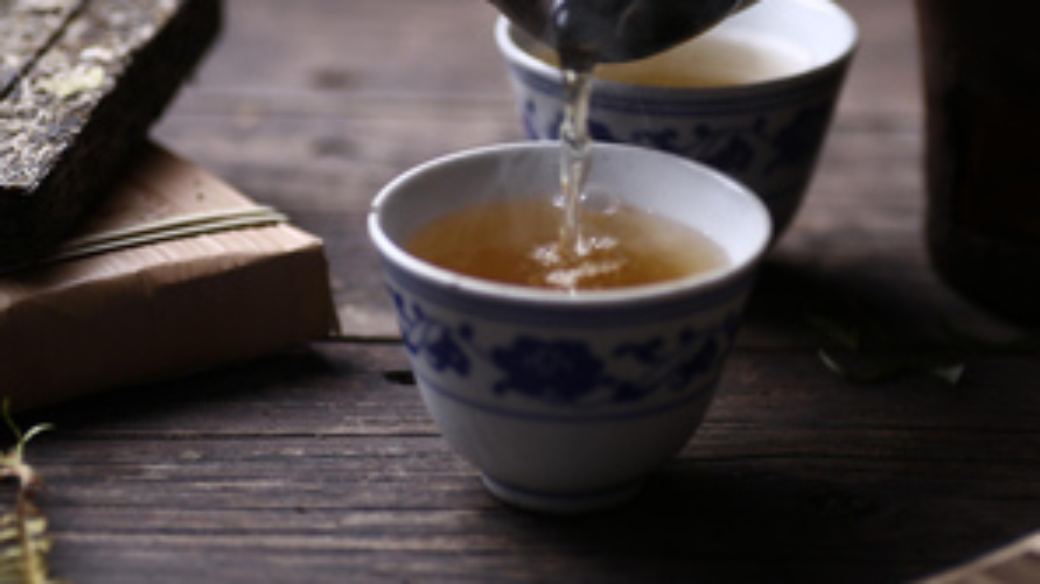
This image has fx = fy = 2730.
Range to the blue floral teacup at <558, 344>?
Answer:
It's 45.4cm away.
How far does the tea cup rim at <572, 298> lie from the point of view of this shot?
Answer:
It's about 44.9cm away.
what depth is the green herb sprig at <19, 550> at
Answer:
The camera is 46.2cm from the green herb sprig at <19, 550>.
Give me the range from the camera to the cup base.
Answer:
About 47.8cm.
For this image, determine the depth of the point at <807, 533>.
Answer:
47.8cm, roughly.
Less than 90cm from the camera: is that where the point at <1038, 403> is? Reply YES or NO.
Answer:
YES
